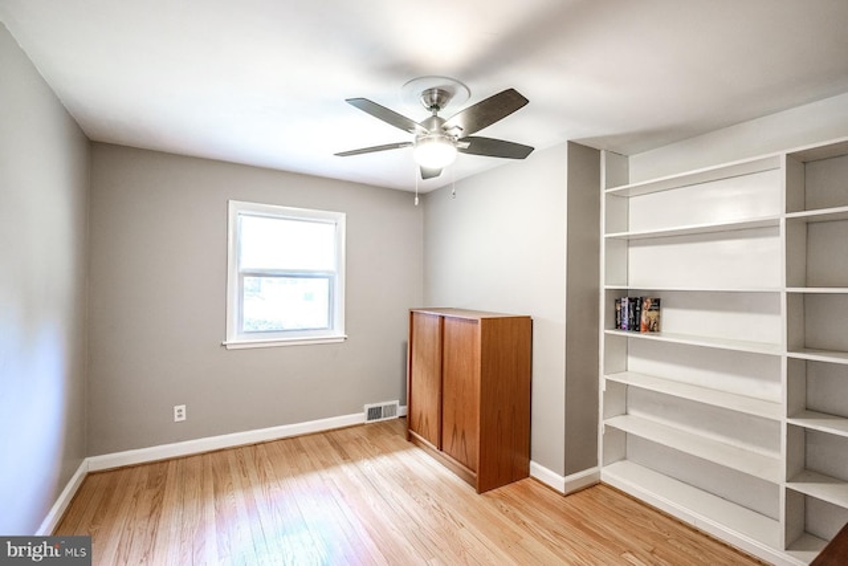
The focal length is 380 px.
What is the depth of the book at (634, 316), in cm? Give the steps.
Edges: (634, 296), (633, 331)
Real span ≈ 24.4 cm
Apparent span = √((634 - 633)² + (331 - 296)²) = 35 px
Distance from the camera = focal length × real span / apparent span = 380 × 24.4 / 35 = 264.9 cm
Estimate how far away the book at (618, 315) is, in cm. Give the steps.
Edges: (617, 298), (617, 329)
Real span ≈ 23.1 cm
Apparent span = 329 - 298 = 31 px
Distance from the camera = focal length × real span / apparent span = 380 × 23.1 / 31 = 283.2 cm
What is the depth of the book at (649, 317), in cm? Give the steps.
Edges: (650, 297), (649, 332)
Real span ≈ 24.7 cm
Apparent span = √((650 - 649)² + (332 - 297)²) = 35 px
Distance from the camera = focal length × real span / apparent span = 380 × 24.7 / 35 = 268.2 cm
